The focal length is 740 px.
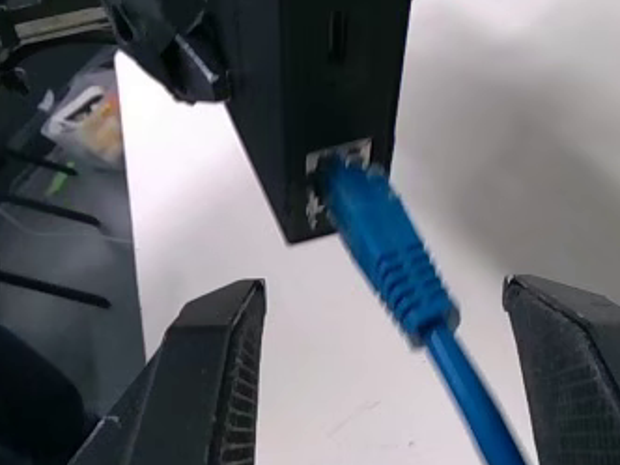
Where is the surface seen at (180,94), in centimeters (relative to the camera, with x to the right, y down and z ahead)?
(-2.5, -2.6, 14.0)

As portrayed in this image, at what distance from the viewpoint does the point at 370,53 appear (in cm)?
10.7

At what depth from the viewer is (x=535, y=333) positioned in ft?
0.290

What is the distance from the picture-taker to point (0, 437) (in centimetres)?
88.6

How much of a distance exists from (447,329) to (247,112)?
53mm

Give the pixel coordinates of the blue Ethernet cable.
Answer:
(443, 350)

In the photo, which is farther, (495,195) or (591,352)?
(495,195)

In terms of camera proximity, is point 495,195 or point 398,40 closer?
point 398,40

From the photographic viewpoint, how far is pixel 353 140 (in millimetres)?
119

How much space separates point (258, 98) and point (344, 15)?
2.6cm

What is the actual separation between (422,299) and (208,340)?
0.043m

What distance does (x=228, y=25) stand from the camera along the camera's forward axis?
0.417 ft

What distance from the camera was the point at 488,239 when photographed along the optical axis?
0.246 meters

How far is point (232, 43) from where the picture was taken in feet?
0.420

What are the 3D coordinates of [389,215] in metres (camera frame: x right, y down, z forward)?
(0.013, -0.003, 0.117)

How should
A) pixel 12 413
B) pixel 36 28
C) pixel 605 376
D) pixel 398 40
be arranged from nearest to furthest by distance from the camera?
pixel 605 376, pixel 398 40, pixel 36 28, pixel 12 413

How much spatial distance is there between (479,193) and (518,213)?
2.0 centimetres

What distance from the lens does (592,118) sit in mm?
248
